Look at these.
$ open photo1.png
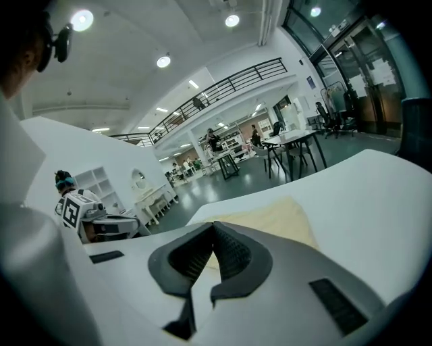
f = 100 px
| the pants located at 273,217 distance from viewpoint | 33 centimetres |
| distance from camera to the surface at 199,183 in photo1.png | 445 centimetres |
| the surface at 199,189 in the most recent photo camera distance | 363 centimetres |
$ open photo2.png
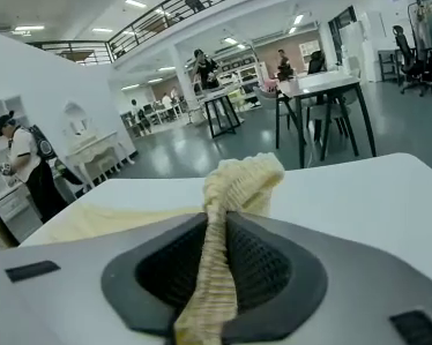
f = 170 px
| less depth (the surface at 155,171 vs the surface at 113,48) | the surface at 155,171 |
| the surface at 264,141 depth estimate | 248 centimetres |
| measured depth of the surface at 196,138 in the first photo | 478 centimetres |
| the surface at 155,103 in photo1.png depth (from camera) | 501 centimetres |
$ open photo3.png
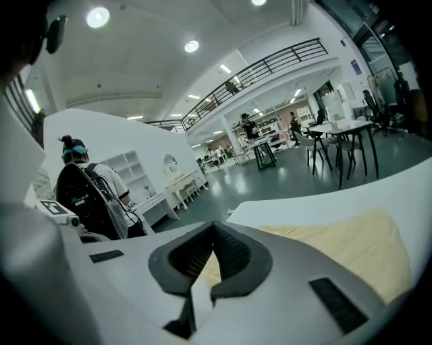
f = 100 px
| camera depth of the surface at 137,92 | 407 centimetres |
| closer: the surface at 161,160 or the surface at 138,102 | the surface at 161,160 |
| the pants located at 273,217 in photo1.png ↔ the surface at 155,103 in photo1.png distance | 737 centimetres |
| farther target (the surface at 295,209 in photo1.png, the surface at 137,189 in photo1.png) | the surface at 137,189 in photo1.png |
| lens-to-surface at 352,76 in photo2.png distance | 114 centimetres |
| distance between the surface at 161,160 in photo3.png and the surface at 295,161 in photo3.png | 367 centimetres |
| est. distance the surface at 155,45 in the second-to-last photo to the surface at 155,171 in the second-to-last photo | 390 centimetres |
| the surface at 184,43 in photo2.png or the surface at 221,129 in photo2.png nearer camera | the surface at 221,129 in photo2.png |
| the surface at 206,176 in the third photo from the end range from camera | 499 centimetres |
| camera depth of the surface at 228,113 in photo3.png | 441 centimetres |
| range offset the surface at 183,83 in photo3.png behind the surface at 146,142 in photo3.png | 221 centimetres |
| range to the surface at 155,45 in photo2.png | 405 centimetres |
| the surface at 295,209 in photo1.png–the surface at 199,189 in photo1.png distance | 347 centimetres |
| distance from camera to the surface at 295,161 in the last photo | 228 centimetres |
